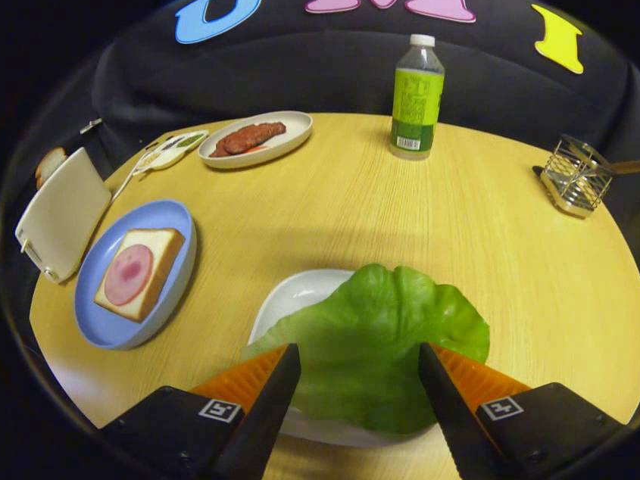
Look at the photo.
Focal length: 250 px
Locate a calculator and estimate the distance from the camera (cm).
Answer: calculator not found
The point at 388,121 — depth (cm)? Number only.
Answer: 44.2
